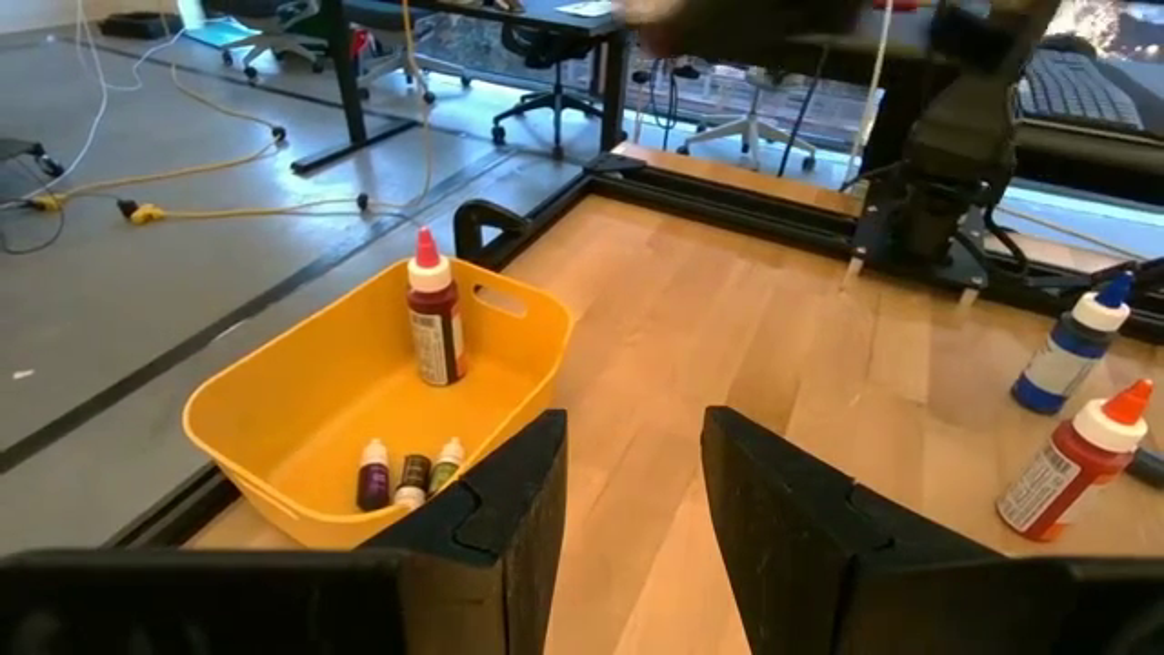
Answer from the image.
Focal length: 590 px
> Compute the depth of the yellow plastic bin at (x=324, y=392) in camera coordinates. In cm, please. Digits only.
39.0
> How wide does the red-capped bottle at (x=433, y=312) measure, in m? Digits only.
0.031
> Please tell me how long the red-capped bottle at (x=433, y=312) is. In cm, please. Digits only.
11.6
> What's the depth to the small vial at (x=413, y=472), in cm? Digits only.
35.8
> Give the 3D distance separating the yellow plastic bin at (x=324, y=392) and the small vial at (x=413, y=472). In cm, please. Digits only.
8.8
